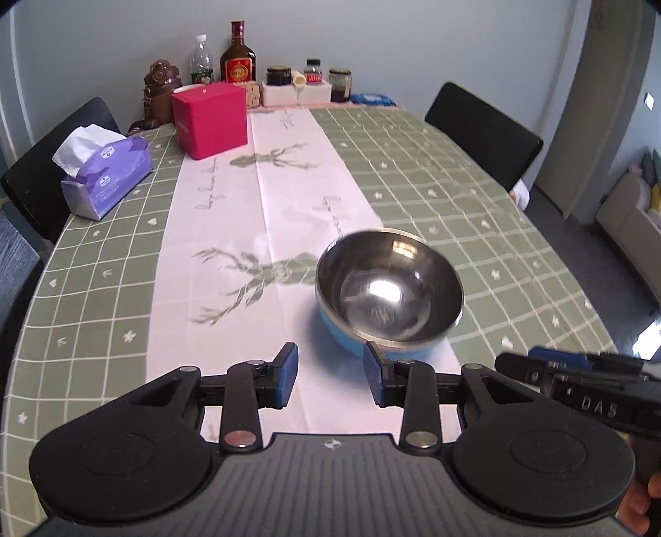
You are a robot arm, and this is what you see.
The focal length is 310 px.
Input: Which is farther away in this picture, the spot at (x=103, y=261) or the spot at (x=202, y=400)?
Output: The spot at (x=103, y=261)
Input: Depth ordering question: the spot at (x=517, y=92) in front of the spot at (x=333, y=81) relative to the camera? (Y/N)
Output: N
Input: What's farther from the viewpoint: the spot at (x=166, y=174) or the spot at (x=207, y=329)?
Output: The spot at (x=166, y=174)
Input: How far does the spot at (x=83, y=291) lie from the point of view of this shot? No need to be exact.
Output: Approximately 29 cm
